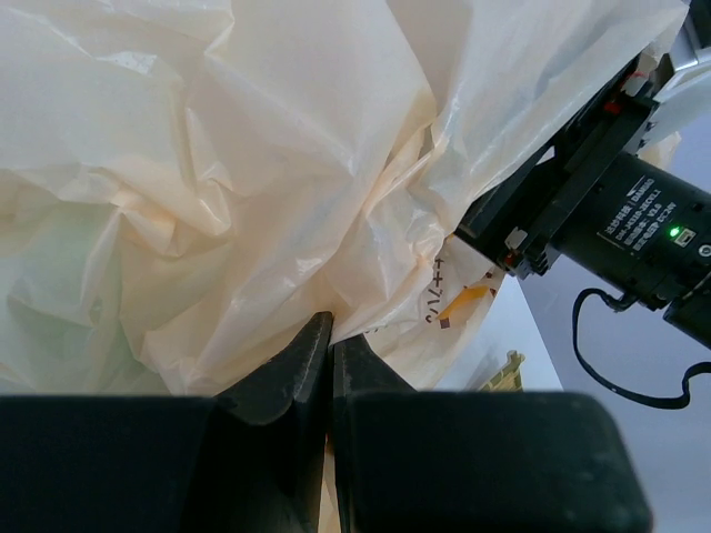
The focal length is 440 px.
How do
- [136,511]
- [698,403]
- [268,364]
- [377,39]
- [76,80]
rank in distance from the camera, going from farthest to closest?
[698,403] → [76,80] → [377,39] → [268,364] → [136,511]

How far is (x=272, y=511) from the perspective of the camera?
5.8 cm

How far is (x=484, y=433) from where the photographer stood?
0.105ft

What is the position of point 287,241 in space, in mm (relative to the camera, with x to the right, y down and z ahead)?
(-20, -10, 139)

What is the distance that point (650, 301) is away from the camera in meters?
0.188

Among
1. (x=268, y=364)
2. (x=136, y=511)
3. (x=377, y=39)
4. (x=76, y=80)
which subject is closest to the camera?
(x=136, y=511)

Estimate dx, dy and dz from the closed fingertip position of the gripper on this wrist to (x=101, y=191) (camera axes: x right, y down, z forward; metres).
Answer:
(-0.099, -0.051, 0.031)

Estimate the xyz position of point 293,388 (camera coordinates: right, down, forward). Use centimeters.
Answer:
(-1.1, 2.2, 8.3)

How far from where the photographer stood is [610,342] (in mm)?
535

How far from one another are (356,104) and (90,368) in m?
0.162

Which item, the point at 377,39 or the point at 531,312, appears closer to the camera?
the point at 377,39

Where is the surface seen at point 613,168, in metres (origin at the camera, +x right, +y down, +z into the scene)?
(0.117, -0.047, 0.191)

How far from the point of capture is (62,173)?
0.179 m

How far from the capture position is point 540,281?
0.553m

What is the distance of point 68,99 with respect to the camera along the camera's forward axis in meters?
0.177

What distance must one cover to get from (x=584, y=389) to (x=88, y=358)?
58.5cm

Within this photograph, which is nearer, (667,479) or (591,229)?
(591,229)

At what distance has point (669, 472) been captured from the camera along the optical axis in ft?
1.807

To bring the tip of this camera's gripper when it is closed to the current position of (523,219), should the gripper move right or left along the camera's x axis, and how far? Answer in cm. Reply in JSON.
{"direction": "right", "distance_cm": 8.5}

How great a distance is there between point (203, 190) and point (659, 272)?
0.191 metres

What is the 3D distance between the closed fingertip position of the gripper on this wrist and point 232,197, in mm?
63

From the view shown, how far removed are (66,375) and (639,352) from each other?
1.909 feet

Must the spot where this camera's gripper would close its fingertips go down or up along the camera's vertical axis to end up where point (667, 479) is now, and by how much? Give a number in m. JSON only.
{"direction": "down", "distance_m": 0.250}

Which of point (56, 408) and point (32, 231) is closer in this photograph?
point (56, 408)

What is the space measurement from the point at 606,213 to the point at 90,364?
239 millimetres

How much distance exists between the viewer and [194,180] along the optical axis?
0.169 meters

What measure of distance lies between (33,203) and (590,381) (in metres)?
0.616
